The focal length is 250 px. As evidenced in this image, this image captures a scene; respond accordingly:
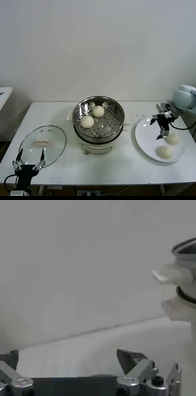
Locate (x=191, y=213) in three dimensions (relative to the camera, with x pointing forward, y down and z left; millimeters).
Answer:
(688, -219, -235)

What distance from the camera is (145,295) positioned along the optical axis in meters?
0.73

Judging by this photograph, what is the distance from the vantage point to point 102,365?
0.55 meters

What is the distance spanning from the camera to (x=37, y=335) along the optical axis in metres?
0.75

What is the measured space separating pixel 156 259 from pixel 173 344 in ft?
0.81

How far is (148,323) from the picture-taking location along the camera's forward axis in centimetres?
71.8

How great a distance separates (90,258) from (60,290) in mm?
124

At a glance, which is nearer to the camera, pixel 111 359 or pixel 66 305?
pixel 111 359

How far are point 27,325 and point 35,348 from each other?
2.93 inches

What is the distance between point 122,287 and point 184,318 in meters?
0.34

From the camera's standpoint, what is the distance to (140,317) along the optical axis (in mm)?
745

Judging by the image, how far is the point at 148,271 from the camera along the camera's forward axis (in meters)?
0.72

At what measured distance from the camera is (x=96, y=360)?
576 mm

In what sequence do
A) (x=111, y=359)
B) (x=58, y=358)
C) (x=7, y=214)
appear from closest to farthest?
(x=111, y=359) → (x=58, y=358) → (x=7, y=214)

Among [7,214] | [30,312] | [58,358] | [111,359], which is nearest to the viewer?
[111,359]

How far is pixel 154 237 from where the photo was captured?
698 millimetres

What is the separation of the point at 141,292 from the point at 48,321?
28.3 cm

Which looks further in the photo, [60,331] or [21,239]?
[60,331]

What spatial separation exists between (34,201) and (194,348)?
532 millimetres

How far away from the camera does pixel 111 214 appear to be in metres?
0.68

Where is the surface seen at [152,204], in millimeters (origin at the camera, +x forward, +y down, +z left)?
(680, -245, -139)

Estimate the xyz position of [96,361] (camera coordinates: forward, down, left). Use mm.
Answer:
(577, 146, 7)
